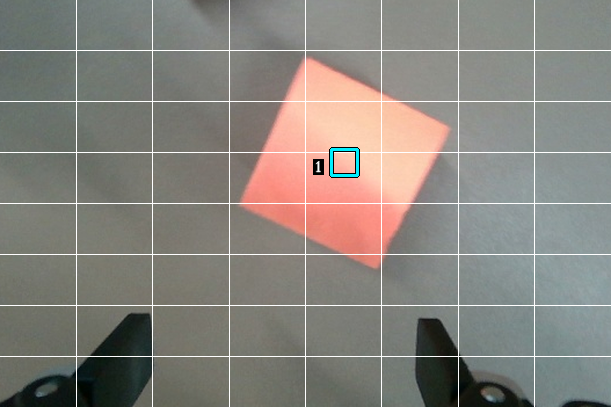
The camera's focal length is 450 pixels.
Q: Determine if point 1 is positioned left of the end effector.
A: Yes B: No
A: B
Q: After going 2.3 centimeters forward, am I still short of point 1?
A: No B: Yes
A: A
